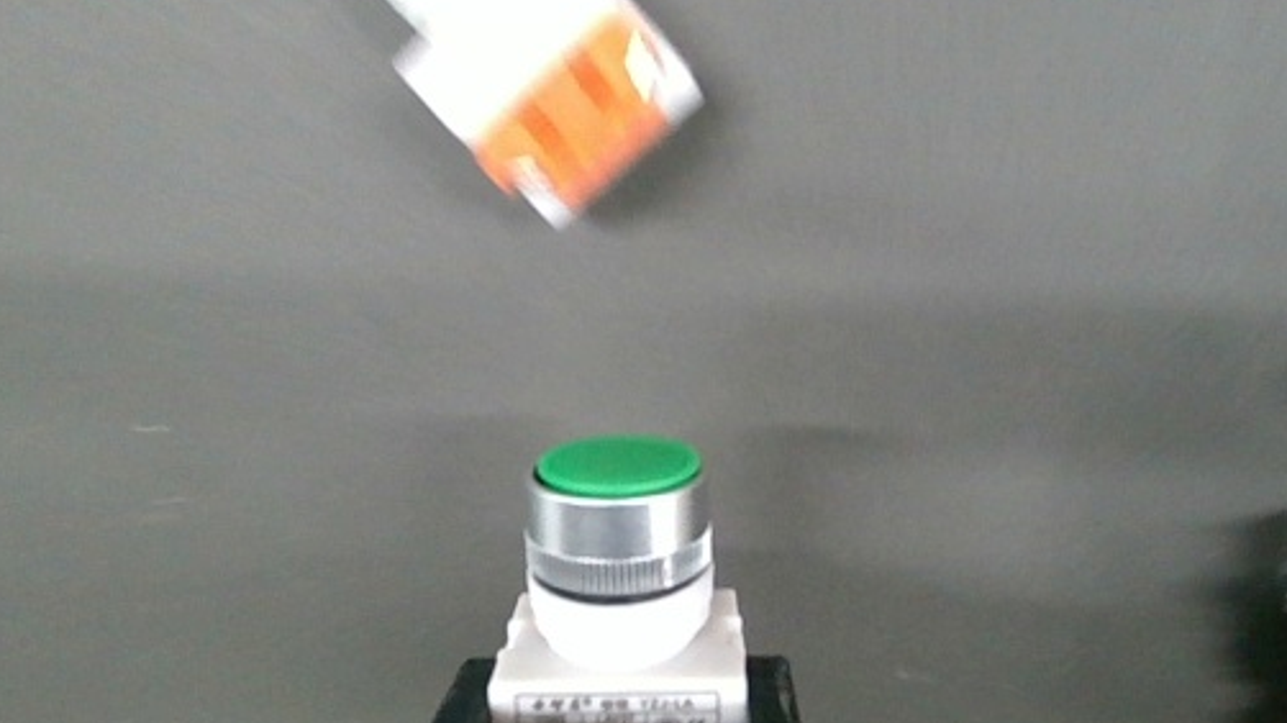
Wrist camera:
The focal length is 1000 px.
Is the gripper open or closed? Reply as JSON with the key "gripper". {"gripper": "closed"}
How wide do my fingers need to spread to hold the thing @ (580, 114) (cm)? To fit around the thing @ (580, 114), the fingers should spread 2.0 centimeters.
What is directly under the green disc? a silver metal ring
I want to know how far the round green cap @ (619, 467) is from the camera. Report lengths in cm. The scene depth at the round green cap @ (619, 467) is 14.6 centimeters.
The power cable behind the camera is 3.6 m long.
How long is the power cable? The power cable is 3.6 m long.
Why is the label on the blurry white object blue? The label on the blurry white object is orange, not blue.
